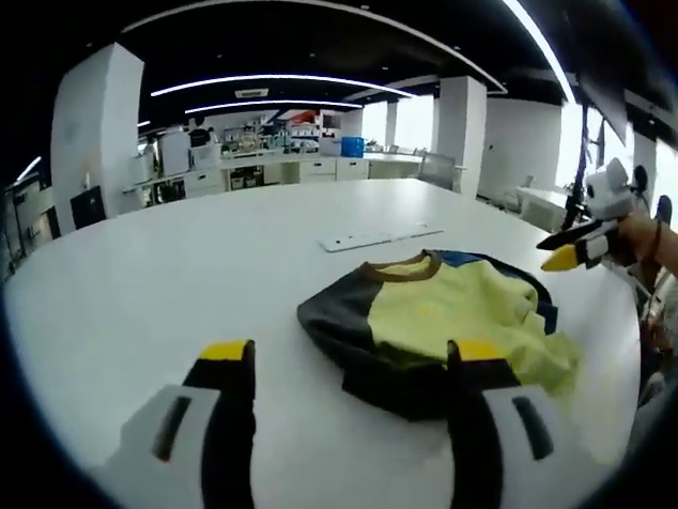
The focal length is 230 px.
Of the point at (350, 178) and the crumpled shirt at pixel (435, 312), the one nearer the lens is the crumpled shirt at pixel (435, 312).
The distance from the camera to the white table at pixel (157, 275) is 295 millimeters.
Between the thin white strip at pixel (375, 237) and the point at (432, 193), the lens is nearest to the thin white strip at pixel (375, 237).
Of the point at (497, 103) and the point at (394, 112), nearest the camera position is the point at (497, 103).
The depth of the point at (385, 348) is 180 millimeters.
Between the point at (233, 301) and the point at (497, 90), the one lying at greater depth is the point at (497, 90).
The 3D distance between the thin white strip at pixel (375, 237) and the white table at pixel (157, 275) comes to 420 millimeters.
